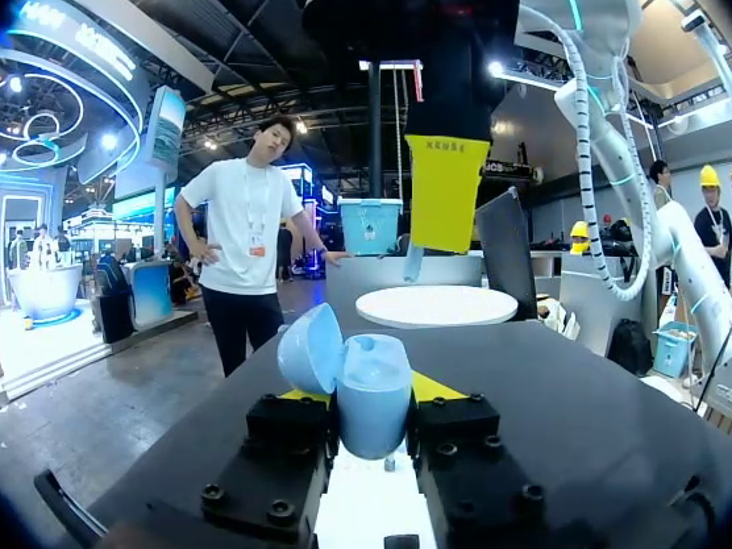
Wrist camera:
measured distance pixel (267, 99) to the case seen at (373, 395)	665 centimetres
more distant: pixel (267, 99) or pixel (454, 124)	Pixel (267, 99)
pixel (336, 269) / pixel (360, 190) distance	523 centimetres
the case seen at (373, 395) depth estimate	8 centimetres
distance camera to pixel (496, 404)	30 centimetres
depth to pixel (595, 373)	32 centimetres
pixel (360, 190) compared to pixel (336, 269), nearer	Pixel (336, 269)
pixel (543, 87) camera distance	256 centimetres
